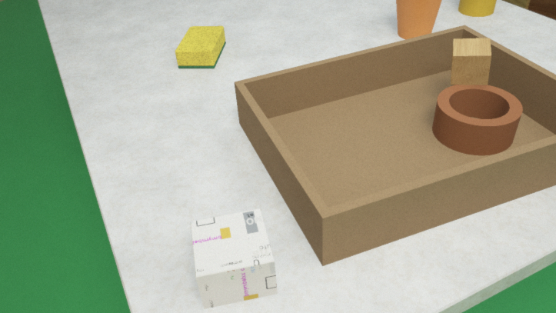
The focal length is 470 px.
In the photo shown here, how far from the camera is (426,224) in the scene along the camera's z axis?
544 mm

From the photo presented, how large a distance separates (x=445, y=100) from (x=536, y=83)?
0.429 ft

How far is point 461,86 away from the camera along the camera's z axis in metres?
0.69

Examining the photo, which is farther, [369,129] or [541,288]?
[541,288]

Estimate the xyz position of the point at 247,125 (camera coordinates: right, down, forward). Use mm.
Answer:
(-45, -45, 689)

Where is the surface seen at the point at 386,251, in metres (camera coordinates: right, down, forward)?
(0.120, 0.105, 0.531)

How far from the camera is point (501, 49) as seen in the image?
72.0 centimetres

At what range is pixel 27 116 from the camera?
6.970 ft

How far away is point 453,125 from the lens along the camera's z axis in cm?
63.8

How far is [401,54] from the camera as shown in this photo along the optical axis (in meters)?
0.77

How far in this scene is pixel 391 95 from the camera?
772 mm

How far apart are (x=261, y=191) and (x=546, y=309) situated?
1.01m

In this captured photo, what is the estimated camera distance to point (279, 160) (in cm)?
56.9

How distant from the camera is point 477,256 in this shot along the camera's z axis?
1.705ft

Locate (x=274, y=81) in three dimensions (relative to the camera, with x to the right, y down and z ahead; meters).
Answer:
(-0.005, -0.112, 0.705)

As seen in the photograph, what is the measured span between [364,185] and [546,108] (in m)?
0.29

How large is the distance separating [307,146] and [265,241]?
232 mm

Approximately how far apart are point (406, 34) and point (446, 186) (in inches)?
19.32

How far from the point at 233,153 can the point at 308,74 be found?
6.60 inches
